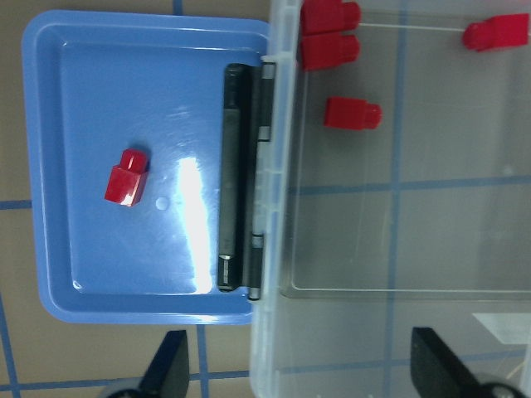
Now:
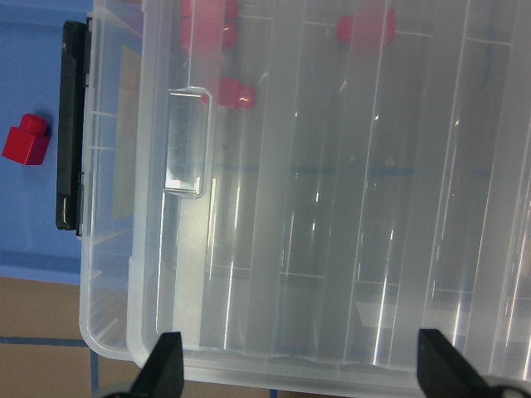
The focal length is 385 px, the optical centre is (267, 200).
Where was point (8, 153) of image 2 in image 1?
[111, 195]
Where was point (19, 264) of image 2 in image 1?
[125, 309]
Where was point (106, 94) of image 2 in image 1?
[285, 149]
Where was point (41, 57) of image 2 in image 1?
[133, 84]
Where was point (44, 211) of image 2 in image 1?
[146, 251]
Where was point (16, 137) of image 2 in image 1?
[119, 177]
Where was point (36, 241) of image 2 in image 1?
[139, 282]
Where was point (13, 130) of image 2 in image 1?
[116, 170]
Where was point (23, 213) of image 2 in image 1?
[123, 254]
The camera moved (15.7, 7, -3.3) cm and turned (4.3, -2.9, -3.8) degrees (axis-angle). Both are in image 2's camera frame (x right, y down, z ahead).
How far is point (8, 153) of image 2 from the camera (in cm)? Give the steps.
Match in image 1: (111, 195)
Lens distortion: small
With the camera's turn undone = (111, 195) rotated by (-4.3, 2.9, 3.8) degrees = (133, 214)
Disparity in x = 133 - 8 = 125 px
Pixels from centre = 133 - 267 = -134 px
Depth = (focal length * move right - pixels from centre * move ahead) / disparity = (385 * 15.7 - (-134) * (-3.3)) / 125 = (6044.5 - 442.2) / 125 = 5602.3 / 125 = 44.8 cm
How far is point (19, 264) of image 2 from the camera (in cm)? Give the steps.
Match in image 1: (125, 309)
Lens distortion: small
With the camera's turn undone = (125, 309) rotated by (-4.3, 2.9, 3.8) degrees = (136, 329)
Disparity in x = 136 - 19 = 117 px
Pixels from centre = 136 - 267 = -131 px
Depth = (focal length * move right - pixels from centre * move ahead) / disparity = (385 * 15.7 - (-131) * (-3.3)) / 117 = (6044.5 - 432.3) / 117 = 5612.2 / 117 = 48.0 cm
